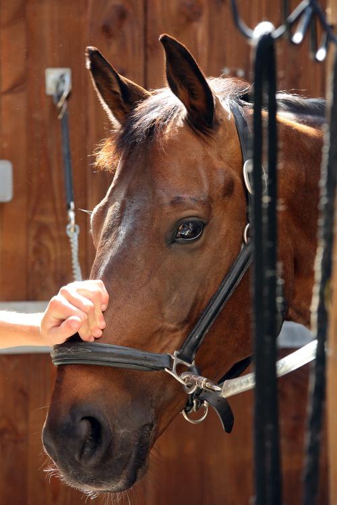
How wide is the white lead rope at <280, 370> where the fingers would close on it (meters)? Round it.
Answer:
The width of the white lead rope at <280, 370> is 0.02m.
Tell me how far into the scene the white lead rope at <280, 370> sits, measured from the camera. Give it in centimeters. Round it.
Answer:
Along the camera's viewing axis, the white lead rope at <280, 370> is 141cm out.
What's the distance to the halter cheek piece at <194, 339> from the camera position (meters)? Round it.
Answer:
Looking through the camera, the halter cheek piece at <194, 339> is about 1.40m away.
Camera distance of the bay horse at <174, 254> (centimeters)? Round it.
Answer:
Along the camera's viewing axis, the bay horse at <174, 254> is 140cm out.
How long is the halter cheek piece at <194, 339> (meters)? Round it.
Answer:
At full length, the halter cheek piece at <194, 339> measures close to 0.36m.
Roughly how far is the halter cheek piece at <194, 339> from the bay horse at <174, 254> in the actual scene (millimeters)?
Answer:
In the real scene, the halter cheek piece at <194, 339> and the bay horse at <174, 254> are separated by 124mm, point to point.
